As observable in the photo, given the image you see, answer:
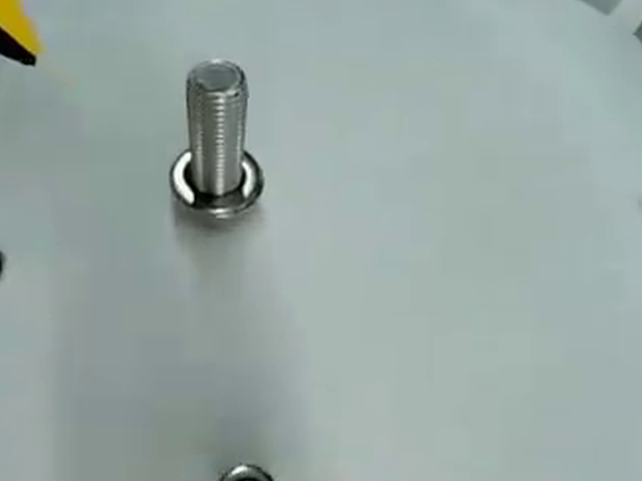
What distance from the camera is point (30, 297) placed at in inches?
5.25

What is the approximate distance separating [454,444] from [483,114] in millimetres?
200

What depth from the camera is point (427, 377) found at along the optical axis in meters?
0.155

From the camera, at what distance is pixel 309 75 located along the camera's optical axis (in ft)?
0.752

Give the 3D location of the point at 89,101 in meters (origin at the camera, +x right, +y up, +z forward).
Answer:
(-0.118, 0.080, 0.191)

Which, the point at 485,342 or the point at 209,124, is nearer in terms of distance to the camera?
the point at 209,124

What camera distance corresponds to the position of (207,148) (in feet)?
0.444

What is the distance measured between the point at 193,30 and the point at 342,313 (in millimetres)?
201

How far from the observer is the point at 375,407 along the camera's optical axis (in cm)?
14.4

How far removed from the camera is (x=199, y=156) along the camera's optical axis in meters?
0.140

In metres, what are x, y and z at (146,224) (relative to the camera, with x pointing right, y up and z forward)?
(-0.071, 0.008, 0.160)

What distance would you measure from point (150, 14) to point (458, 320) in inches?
10.45

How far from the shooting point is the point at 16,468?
0.331 ft

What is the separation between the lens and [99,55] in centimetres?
21.2

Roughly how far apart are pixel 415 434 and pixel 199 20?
267mm

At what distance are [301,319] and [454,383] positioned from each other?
0.068 meters

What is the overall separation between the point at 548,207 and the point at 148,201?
0.218m

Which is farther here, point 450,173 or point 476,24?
point 476,24

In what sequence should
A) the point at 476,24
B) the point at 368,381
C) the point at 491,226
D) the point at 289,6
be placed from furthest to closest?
1. the point at 476,24
2. the point at 289,6
3. the point at 491,226
4. the point at 368,381

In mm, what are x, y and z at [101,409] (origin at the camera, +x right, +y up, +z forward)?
(-75, -58, 121)

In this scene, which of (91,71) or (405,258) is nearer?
(405,258)

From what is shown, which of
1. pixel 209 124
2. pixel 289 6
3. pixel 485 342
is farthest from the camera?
pixel 289 6

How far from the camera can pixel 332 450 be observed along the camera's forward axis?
0.133 meters
